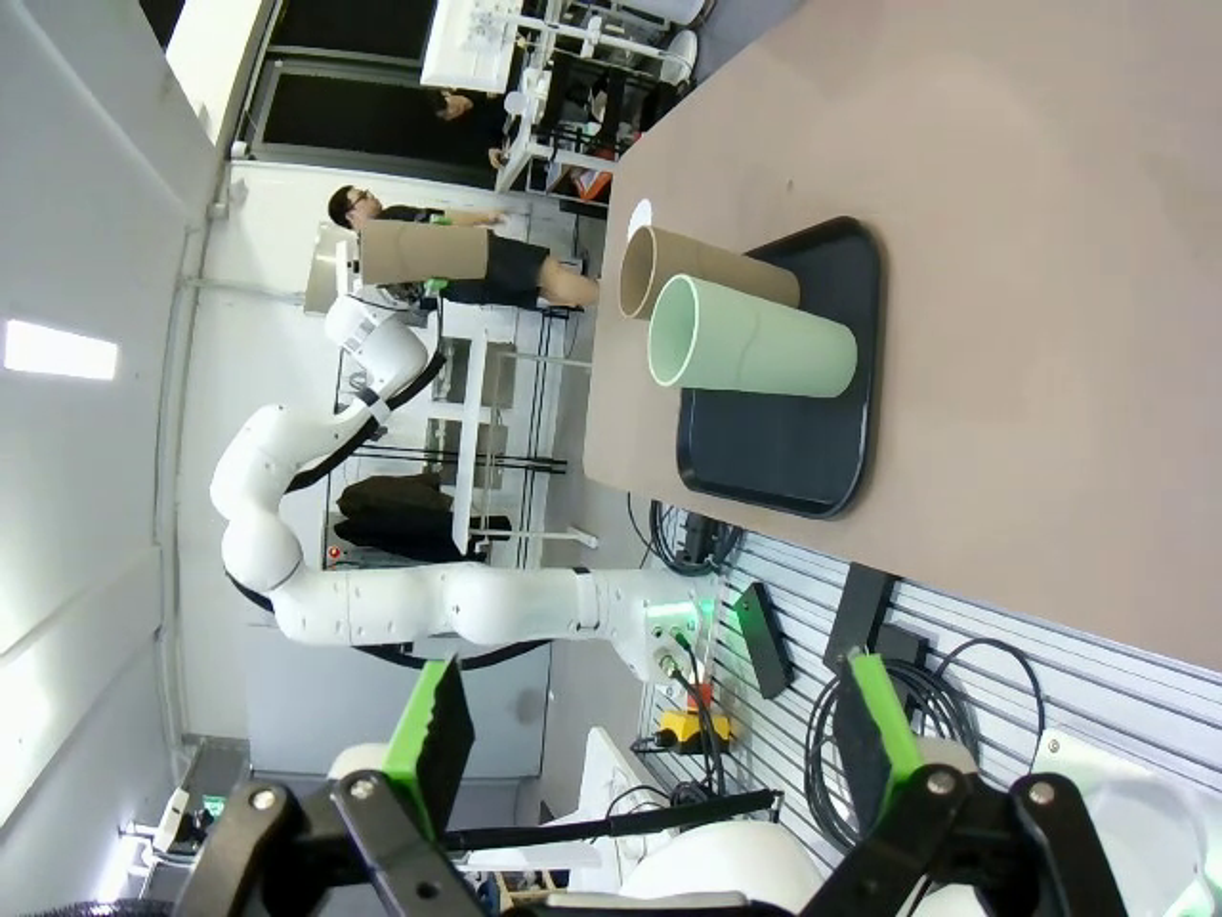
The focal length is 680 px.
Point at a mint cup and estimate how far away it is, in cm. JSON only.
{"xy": [728, 339], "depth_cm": 48.5}
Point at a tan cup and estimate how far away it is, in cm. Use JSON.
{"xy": [655, 256], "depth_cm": 55.7}
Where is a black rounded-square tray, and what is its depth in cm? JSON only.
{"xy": [787, 453], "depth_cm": 63.1}
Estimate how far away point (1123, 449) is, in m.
0.31
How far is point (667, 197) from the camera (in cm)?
94.8
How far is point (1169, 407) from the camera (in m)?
0.28
